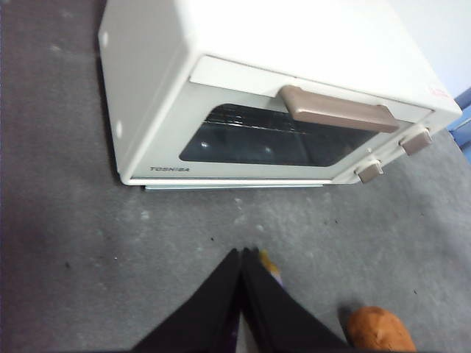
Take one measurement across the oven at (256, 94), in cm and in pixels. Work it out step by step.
True span ≈ 38.9 cm
Opposite edges: (106, 94), (450, 94)
Span in pixels = 450 − 106 = 344 px
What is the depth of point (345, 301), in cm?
43.4
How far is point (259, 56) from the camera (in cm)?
22.6
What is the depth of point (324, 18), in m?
0.314
